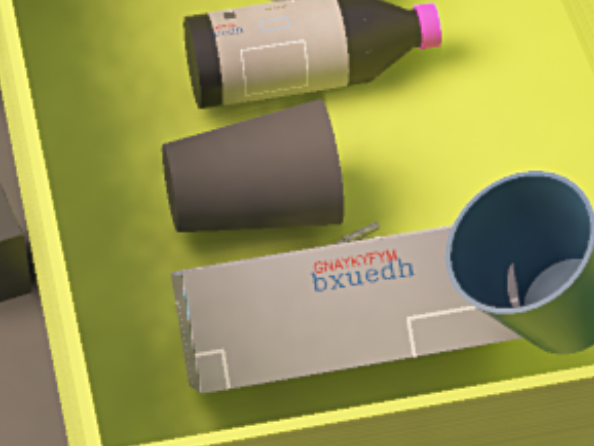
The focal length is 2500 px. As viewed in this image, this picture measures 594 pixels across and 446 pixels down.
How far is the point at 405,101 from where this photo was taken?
167.4 centimetres

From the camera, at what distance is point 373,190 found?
161.8 centimetres

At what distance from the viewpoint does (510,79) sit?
5.538 feet

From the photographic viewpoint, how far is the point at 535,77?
66.49 inches

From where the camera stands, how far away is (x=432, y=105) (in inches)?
65.80

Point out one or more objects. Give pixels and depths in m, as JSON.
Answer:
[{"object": "box", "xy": [325, 311], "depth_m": 1.444}, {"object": "cup", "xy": [257, 173], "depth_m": 1.539}, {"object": "bottle", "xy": [301, 46], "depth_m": 1.636}]

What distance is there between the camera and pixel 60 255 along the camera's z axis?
4.220ft

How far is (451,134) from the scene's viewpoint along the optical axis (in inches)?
65.04
